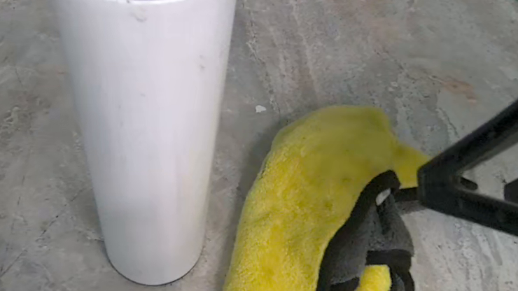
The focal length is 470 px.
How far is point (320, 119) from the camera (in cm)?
31.4
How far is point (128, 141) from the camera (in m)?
0.185
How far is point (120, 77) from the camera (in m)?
0.158
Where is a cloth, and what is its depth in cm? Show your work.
Location: (318, 284)
Opposite edges: (236, 233), (409, 272)
Apparent size = sqrt((409 - 236)^2 + (272 - 233)^2) = 177 px
Actual size ≈ 10.2 cm
Distance from the camera = focal length * actual size / apparent size = 470 * 10.2 / 177 = 27.1 cm
